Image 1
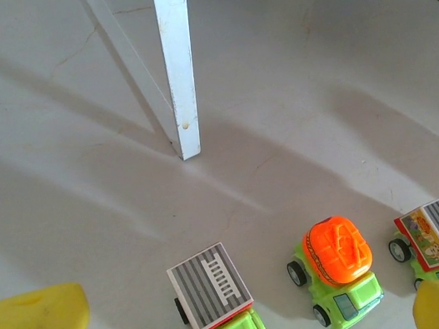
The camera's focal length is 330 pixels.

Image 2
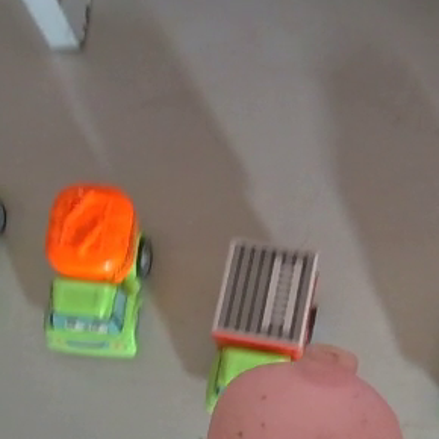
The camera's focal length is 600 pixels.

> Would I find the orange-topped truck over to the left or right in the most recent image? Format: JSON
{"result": "left"}
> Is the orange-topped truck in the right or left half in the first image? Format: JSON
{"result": "right"}
